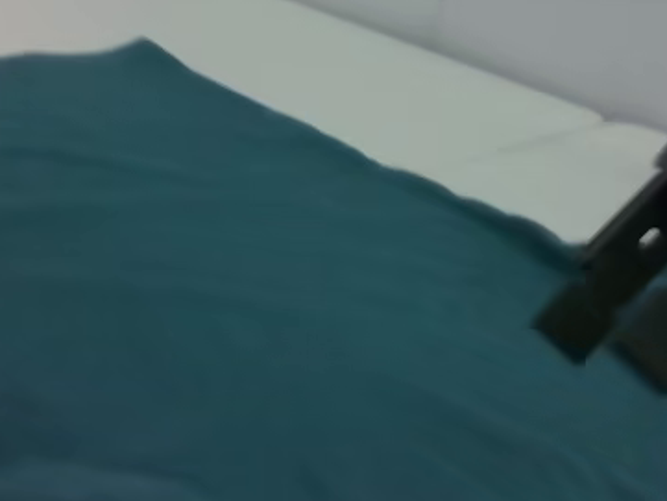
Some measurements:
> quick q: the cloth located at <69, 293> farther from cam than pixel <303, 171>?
no
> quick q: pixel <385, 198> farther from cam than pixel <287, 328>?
yes
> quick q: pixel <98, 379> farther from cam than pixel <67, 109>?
no
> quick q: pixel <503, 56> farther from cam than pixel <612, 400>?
yes
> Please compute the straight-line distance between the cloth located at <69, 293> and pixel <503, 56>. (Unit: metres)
0.607 m
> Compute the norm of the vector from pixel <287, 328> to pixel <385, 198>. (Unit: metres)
0.189 m
